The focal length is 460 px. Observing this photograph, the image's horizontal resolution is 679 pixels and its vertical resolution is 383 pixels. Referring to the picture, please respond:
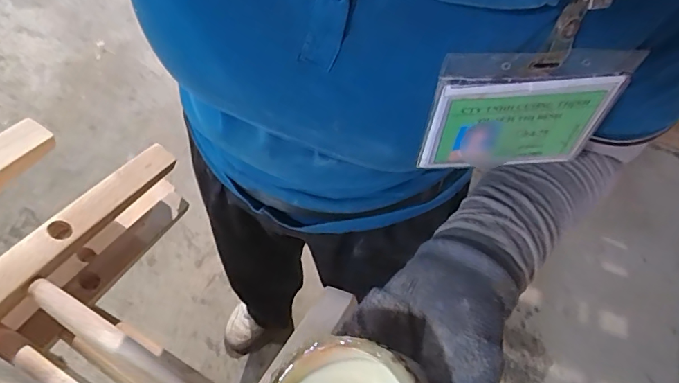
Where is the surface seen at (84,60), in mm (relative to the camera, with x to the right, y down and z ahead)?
(-932, -477, 1667)

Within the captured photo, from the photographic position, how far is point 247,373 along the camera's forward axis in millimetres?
1181

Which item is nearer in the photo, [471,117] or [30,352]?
[471,117]

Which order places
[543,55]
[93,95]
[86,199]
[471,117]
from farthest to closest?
[93,95], [86,199], [471,117], [543,55]

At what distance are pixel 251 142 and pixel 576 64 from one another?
225 mm

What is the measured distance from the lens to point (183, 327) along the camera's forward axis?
122.8cm

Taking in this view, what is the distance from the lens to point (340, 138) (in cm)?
27.4

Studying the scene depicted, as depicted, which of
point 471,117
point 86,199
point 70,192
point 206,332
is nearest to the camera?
point 471,117

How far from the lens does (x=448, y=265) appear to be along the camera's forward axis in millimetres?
258

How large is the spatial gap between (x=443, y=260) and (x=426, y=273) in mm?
13

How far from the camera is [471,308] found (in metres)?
0.24

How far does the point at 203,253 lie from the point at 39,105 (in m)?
0.79

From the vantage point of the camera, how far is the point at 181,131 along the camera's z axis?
1506mm

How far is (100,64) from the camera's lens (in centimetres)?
166.6

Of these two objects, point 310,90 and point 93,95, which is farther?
point 93,95

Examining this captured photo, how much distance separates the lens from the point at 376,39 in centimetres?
24.2

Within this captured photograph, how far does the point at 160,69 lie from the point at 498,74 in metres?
1.66

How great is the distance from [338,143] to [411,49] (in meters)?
0.07

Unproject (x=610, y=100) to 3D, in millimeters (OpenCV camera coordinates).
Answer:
(150, -50, 257)

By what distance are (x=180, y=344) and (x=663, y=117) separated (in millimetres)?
1186

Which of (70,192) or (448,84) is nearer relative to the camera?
(448,84)

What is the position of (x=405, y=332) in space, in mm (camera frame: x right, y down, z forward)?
(37, 79, 257)

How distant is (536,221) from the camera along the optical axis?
0.30 m
